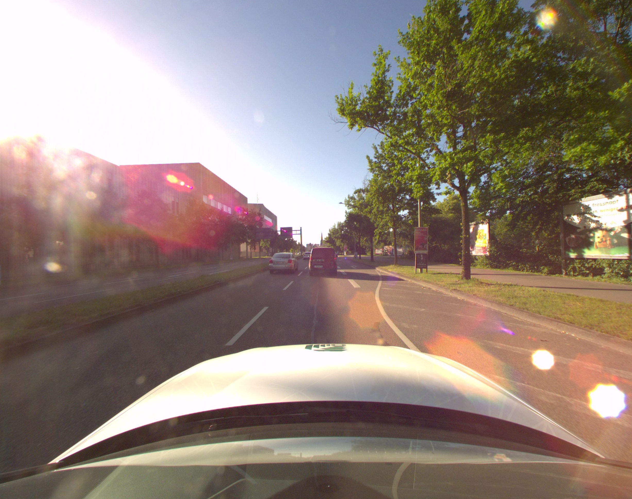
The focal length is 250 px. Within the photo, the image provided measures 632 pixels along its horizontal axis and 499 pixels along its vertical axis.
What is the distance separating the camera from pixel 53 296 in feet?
33.9

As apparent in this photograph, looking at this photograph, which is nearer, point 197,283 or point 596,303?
point 596,303

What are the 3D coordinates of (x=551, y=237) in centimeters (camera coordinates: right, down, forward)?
(1408, -69, 1454)

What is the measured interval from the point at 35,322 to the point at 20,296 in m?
9.50

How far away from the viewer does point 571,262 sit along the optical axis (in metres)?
12.4

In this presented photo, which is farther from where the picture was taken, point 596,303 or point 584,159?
point 596,303

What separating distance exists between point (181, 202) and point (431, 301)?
52.1 m

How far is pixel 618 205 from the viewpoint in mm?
10258

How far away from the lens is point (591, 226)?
11.3 meters

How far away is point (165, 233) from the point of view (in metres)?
29.1

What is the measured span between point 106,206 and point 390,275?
22595 mm

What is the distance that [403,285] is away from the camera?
10683mm

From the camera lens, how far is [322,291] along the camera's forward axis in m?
9.28

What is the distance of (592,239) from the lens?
445 inches

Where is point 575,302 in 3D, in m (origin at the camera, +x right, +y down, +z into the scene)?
(6.56, 1.32, 6.15)

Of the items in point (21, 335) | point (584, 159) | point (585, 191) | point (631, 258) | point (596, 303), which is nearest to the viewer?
point (21, 335)

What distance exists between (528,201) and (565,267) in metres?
3.79

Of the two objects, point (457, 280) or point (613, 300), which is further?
point (457, 280)

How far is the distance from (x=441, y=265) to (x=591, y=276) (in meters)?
9.06

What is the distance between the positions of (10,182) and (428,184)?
110 ft

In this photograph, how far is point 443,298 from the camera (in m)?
7.64

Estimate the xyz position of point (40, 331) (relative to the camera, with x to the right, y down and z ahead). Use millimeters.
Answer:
(-4626, 1362, 4343)

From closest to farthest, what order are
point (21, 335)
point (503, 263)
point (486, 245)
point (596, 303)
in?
point (21, 335) < point (596, 303) < point (503, 263) < point (486, 245)
